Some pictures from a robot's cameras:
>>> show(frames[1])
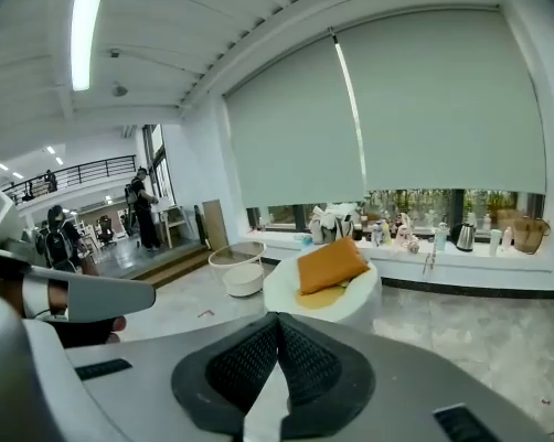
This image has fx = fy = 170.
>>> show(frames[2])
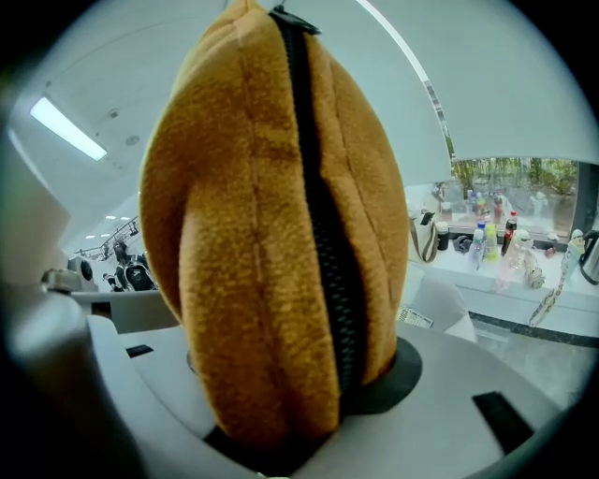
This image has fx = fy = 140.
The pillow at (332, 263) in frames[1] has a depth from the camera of 1.21 metres.
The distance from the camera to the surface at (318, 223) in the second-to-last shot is 1.65 metres.
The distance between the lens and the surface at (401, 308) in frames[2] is 0.49 metres.
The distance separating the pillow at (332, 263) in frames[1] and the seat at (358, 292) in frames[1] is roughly 0.31 metres.
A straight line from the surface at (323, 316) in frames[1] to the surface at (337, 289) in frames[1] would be 0.33 metres long.
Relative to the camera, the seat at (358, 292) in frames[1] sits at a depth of 0.94 metres.
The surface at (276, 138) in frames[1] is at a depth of 1.92 metres.
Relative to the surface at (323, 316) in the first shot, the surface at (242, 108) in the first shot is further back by 1.27 metres.
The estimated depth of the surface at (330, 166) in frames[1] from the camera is 1.61 metres.
